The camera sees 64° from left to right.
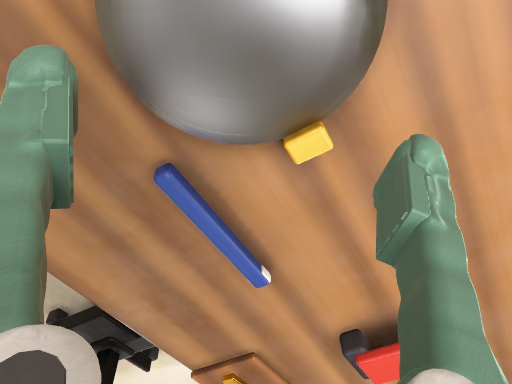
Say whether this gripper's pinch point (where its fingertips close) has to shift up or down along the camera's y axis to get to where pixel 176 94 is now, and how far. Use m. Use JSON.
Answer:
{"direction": "up", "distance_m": 0.036}

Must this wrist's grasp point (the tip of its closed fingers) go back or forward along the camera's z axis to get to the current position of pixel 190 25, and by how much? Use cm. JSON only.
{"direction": "forward", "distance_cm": 7.6}

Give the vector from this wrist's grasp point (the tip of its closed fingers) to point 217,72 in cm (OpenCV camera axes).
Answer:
(-1.7, -4.6, 9.3)

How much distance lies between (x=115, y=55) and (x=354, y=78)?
0.446 feet

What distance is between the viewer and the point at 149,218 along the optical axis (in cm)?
32.6

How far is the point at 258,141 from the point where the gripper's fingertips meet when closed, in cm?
13.1

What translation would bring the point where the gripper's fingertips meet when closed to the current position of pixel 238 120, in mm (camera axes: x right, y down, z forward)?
(-6, -23, 114)

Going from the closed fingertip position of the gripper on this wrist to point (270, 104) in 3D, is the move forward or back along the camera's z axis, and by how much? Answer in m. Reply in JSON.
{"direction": "forward", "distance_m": 0.107}

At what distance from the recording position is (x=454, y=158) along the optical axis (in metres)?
0.296

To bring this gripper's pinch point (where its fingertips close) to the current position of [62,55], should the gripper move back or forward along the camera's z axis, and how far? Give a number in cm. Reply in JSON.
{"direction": "back", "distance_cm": 2.5}

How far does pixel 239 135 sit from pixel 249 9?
7.8 cm

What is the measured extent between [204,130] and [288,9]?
88 millimetres

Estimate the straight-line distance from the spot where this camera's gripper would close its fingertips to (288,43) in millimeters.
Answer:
104

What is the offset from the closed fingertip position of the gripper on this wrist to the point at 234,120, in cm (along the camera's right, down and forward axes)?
(-0.9, -2.3, 11.4)

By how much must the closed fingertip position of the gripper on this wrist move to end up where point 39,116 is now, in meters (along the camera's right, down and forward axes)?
(-0.046, 0.003, -0.040)

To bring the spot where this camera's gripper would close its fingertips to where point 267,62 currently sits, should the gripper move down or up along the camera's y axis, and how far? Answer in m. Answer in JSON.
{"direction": "up", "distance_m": 0.051}

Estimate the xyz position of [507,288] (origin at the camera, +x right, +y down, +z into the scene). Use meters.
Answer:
(0.248, 0.095, 0.402)

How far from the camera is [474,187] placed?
31.5 cm

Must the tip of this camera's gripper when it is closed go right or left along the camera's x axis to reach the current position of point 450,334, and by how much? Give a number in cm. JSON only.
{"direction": "right", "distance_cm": 4.3}

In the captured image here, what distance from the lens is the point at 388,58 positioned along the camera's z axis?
24.5 cm
